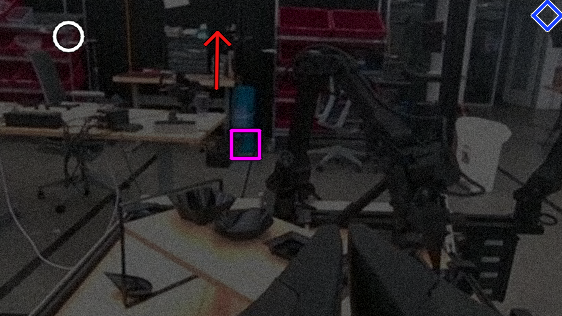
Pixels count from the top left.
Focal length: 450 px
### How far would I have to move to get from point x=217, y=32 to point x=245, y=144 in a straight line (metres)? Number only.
1.27

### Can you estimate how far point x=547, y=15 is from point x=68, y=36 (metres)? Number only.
5.15

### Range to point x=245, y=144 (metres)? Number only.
4.33

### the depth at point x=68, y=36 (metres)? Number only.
4.44

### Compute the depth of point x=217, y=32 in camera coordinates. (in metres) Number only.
4.68

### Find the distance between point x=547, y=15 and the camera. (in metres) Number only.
4.93

